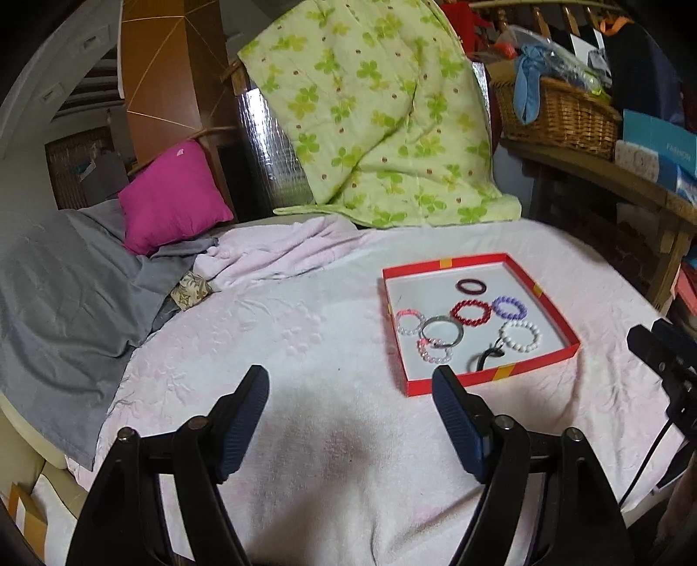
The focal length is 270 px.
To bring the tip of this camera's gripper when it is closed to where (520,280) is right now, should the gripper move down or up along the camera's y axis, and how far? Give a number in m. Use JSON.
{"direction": "up", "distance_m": 0.070}

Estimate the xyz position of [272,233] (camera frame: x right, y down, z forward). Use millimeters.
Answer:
(-207, -181, 698)

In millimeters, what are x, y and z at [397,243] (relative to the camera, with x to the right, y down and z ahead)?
(126, -141, 658)

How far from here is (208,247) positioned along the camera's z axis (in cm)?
70.8

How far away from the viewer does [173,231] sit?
0.684m

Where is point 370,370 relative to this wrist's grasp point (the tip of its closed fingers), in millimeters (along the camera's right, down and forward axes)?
(30, 63, 226)

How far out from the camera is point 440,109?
30.39 inches

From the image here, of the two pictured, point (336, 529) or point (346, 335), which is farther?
point (346, 335)

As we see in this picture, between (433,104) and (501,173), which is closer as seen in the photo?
(433,104)

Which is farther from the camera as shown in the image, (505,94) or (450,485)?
(505,94)

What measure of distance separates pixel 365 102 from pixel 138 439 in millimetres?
1014

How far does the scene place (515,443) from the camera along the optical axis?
0.197 feet

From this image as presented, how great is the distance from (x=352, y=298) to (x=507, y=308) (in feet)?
0.901

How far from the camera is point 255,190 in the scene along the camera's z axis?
1046 millimetres

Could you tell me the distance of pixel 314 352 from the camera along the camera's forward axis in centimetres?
40.0

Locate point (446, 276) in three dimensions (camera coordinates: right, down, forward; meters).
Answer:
(0.187, -0.043, 0.484)

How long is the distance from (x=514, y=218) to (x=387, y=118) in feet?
1.799

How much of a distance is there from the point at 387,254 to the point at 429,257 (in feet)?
0.334

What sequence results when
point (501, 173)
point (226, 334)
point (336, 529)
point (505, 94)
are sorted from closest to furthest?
point (336, 529) < point (226, 334) < point (505, 94) < point (501, 173)

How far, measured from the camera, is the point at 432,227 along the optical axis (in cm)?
70.5

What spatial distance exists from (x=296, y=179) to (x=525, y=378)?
103.8 centimetres

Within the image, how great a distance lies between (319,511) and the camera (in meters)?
0.210

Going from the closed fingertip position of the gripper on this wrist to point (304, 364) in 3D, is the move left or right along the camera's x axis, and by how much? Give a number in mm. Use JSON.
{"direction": "left", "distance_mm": 64}

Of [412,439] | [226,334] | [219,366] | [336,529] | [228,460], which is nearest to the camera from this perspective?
[228,460]

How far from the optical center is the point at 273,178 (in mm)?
1024

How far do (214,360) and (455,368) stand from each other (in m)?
0.383

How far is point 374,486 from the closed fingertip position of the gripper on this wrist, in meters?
0.187
